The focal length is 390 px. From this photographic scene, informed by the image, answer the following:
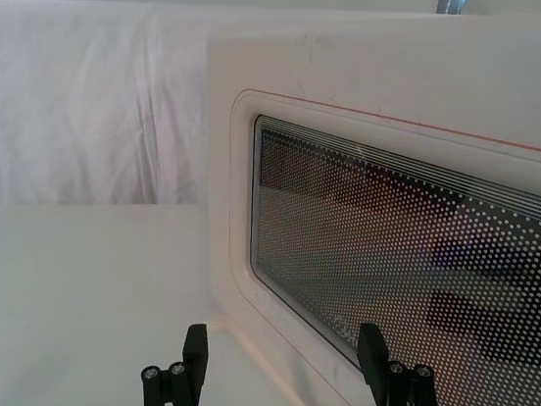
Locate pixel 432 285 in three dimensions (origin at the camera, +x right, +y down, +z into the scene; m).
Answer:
(0.077, 0.039, 0.185)

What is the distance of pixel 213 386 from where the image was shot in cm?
29.6

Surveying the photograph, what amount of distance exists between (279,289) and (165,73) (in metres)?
0.470

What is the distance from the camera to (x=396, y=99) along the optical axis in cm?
16.7

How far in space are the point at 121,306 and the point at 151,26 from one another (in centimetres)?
43.4

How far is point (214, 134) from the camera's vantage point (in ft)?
1.004

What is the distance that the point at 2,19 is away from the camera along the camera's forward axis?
1.862 ft

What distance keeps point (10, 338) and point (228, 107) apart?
0.282 metres

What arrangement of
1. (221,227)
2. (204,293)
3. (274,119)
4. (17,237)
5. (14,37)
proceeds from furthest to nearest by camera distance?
(14,37) → (17,237) → (204,293) → (221,227) → (274,119)

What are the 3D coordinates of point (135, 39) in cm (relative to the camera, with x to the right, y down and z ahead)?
(-21.1, -25.5, 59.9)

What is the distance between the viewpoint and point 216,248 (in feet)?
1.130

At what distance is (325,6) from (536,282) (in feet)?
2.703

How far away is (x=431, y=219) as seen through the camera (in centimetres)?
17.9

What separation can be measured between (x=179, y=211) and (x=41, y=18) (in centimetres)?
35.9

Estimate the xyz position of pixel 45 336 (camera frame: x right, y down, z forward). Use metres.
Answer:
(-0.202, 0.120, 0.340)

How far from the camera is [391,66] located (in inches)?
6.40

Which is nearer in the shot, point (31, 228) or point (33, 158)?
point (31, 228)

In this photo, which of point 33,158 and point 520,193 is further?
point 33,158

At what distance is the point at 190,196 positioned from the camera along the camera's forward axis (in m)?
0.704

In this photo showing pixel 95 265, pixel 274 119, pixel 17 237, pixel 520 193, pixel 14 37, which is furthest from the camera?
pixel 14 37

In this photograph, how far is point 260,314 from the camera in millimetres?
306

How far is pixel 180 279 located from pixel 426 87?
1.139 ft

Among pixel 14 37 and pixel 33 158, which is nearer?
pixel 14 37
